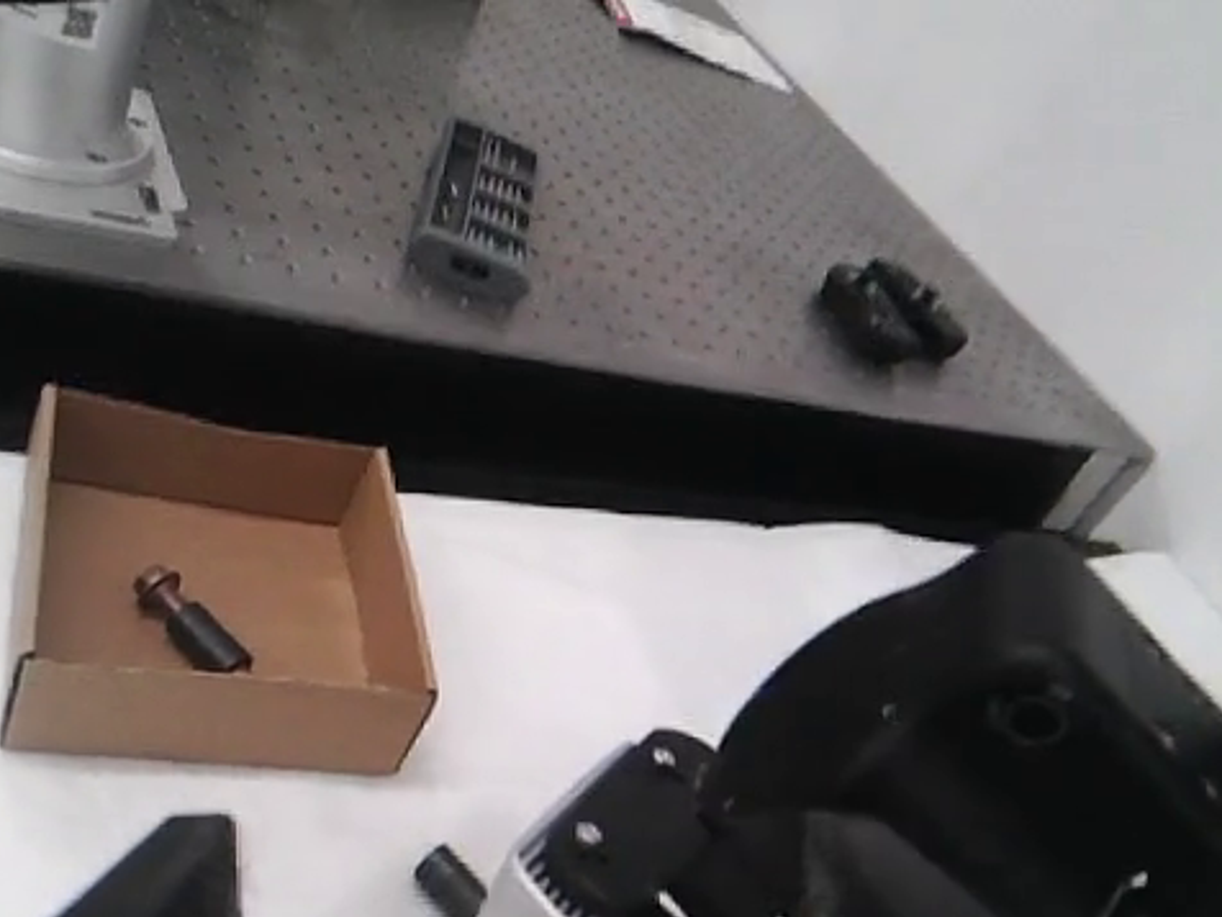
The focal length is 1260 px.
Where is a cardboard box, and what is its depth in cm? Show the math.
Location: (211, 720)
Endpoints: (19, 567), (418, 602)
Span in the image = sqrt((418 - 19)^2 + (602 - 567)^2) = 401 px
Real span ≈ 15.4 cm
Depth = focal length * real span / span in the image = 1260 * 15.4 / 401 = 48.4 cm
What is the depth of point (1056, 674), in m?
0.212
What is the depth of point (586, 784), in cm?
27.9
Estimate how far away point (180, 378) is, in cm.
63.8
